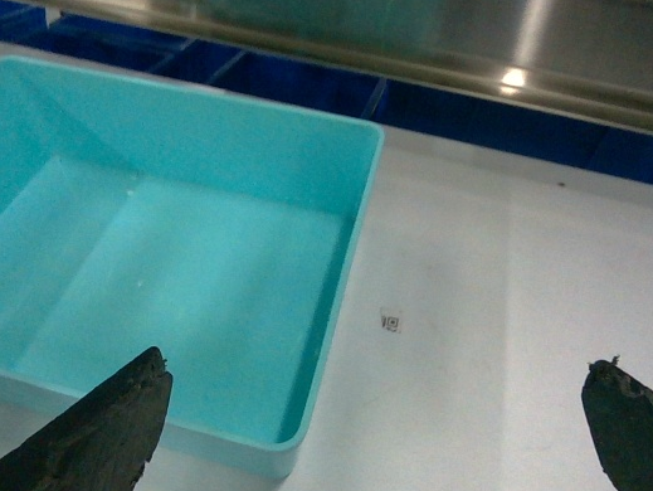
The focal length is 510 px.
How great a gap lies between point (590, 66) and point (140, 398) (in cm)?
45.5

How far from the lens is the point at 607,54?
1.347ft

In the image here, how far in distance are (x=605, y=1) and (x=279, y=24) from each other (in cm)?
26.8

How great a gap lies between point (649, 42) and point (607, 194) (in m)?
0.154

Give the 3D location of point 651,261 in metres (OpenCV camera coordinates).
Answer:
(0.293, 0.014, 0.450)

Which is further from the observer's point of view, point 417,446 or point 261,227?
point 261,227

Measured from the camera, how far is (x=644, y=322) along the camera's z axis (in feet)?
1.336

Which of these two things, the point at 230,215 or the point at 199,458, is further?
the point at 230,215

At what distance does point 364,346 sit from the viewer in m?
0.375

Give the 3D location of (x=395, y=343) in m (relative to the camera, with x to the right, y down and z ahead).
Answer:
(0.052, 0.074, 0.379)

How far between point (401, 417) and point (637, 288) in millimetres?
246

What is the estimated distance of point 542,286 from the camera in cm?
42.4

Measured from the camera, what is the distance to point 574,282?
42.8 centimetres

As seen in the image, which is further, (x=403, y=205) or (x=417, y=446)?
(x=403, y=205)

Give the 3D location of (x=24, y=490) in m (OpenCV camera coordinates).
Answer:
(-0.038, 0.031, 0.063)

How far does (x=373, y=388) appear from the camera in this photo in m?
0.354

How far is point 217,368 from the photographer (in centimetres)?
35.4

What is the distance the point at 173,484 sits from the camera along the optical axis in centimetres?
30.2

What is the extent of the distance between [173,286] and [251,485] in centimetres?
16.5

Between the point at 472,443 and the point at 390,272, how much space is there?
147 mm

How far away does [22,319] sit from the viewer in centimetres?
37.0
